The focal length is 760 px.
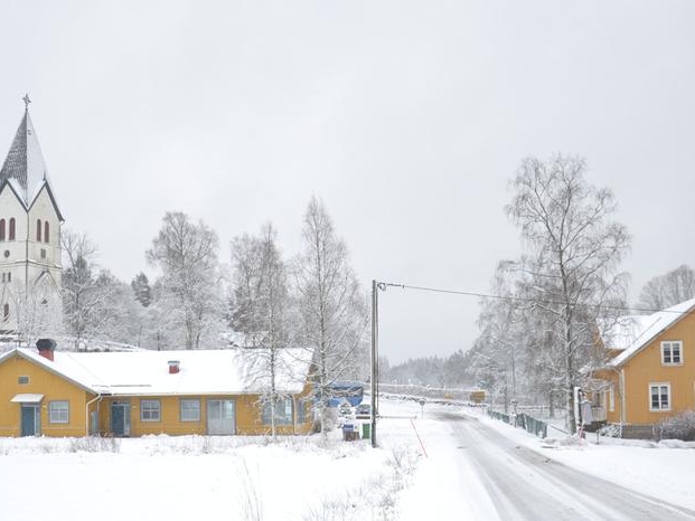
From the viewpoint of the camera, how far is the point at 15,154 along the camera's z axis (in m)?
69.2

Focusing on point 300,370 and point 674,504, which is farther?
point 300,370

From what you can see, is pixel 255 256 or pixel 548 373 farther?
pixel 255 256

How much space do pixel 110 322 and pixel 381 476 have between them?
5109cm

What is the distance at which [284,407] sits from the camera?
38429mm

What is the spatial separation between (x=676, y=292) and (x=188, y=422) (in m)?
55.0

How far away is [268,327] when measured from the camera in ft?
117

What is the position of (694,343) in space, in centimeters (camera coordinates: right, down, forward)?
(1757, 425, 4039)

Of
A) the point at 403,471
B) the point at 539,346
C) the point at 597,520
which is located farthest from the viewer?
the point at 539,346

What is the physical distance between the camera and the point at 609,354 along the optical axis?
38119 millimetres

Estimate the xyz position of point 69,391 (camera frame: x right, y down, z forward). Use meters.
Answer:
(-13.73, 6.52, 36.65)

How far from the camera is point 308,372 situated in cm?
3875

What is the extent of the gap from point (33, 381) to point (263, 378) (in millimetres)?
11901

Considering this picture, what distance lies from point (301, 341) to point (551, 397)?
57.6ft

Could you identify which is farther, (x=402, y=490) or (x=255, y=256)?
(x=255, y=256)

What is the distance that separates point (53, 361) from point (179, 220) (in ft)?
80.9

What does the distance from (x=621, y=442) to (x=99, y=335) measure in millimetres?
45569

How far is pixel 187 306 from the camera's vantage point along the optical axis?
57353mm

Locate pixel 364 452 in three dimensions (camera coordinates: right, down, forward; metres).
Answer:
(0.60, 7.15, 28.48)

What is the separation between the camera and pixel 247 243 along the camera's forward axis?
60.9m

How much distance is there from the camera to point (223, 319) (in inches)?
2537

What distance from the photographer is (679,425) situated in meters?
34.5

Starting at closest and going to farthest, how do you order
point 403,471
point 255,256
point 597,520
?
1. point 597,520
2. point 403,471
3. point 255,256
